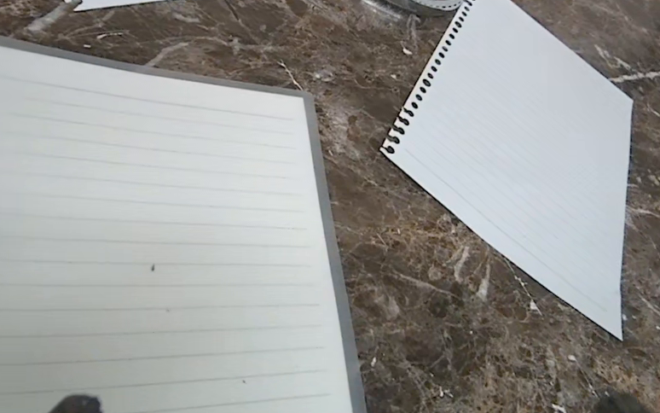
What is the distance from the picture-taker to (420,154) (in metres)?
0.35

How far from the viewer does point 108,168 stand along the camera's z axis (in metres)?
0.26

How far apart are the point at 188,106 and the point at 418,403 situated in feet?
0.56

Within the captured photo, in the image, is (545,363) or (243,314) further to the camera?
(545,363)

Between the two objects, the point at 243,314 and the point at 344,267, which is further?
the point at 344,267

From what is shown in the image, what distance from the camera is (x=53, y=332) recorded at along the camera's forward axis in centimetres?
22.2

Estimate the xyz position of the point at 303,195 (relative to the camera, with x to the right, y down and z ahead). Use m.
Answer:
(-0.013, -0.007, 0.296)

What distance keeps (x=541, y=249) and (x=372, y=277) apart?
0.13 metres

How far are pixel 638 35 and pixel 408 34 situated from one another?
32.9 cm

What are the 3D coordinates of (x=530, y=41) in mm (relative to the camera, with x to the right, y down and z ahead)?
(175, -136, 480)

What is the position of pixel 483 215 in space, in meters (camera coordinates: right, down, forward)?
(0.094, 0.003, 0.355)

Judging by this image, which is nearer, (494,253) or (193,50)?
(193,50)

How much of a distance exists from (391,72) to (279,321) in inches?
7.40

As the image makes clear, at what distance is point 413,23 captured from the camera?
41.8cm

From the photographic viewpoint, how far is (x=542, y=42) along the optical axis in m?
0.49

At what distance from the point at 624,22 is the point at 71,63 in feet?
1.81

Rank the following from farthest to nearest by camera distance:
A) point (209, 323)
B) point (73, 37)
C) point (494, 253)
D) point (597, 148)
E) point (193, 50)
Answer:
point (597, 148)
point (494, 253)
point (193, 50)
point (73, 37)
point (209, 323)

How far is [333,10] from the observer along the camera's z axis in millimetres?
384

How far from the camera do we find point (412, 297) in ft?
0.99

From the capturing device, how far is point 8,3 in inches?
10.94

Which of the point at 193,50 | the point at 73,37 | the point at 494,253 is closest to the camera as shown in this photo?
the point at 73,37

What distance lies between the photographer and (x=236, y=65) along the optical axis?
0.32 m

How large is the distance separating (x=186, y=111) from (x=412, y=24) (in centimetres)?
20.4
